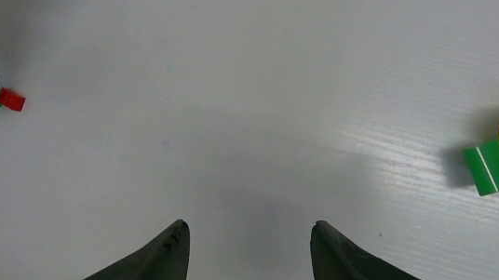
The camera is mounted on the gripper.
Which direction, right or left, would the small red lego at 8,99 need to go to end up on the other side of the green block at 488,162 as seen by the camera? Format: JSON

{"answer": "right"}

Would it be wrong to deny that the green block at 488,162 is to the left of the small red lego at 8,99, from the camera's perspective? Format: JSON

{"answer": "no"}

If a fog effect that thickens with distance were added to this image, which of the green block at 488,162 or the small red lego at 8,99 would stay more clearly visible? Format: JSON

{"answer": "the green block"}

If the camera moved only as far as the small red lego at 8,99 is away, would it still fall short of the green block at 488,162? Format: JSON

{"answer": "no"}

